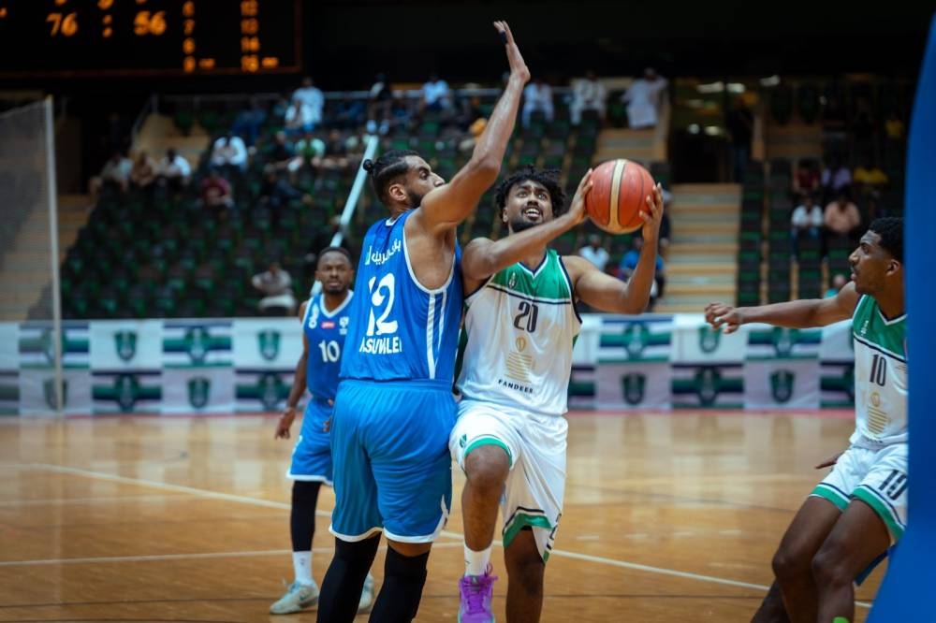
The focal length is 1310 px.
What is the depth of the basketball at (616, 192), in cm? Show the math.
Edges: (620, 158), (620, 234)
Real size ≈ 28.9 cm
Size in the image = 234 - 158 = 76 px
Depth = focal length * real size / size in the image = 1310 * 28.9 / 76 = 498.1 cm
